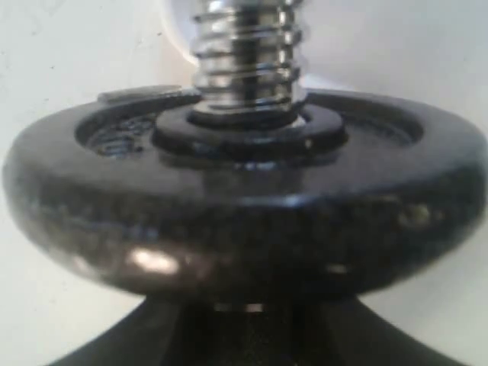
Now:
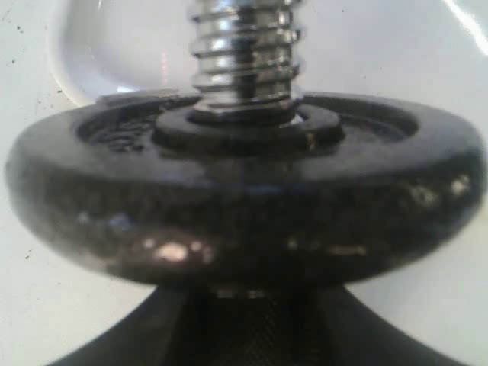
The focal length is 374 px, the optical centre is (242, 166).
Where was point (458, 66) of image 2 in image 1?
out of view
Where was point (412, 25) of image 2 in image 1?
out of view
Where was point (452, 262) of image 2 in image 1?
out of view
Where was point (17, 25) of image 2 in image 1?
out of view
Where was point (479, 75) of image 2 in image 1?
out of view
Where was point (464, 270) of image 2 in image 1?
out of view
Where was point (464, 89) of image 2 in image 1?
out of view
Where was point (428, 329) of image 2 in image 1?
[479, 332]
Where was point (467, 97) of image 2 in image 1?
out of view
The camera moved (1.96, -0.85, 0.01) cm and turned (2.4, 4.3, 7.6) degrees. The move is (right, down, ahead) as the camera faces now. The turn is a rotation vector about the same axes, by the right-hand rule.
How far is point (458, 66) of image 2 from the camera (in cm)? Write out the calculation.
Same point in image 1: out of view, so can't triangulate
Estimated depth ≈ 17.5 cm
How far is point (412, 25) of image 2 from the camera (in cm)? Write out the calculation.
Same point in image 1: out of view, so can't triangulate
Estimated depth ≈ 17.3 cm
